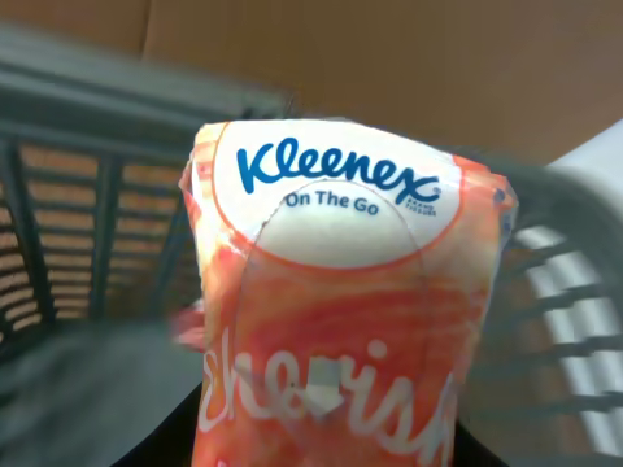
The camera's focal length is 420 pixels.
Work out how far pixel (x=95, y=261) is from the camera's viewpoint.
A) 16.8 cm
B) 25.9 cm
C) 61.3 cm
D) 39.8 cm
B
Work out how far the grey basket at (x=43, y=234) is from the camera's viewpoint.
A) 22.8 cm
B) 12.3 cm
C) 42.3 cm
A
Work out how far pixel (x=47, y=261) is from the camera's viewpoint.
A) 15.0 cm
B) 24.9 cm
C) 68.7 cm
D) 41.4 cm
B
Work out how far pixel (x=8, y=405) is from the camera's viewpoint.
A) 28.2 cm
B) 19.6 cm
A
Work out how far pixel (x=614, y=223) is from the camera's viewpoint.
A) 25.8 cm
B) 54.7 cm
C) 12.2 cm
A
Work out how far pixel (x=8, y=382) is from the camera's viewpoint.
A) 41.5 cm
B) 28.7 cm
B
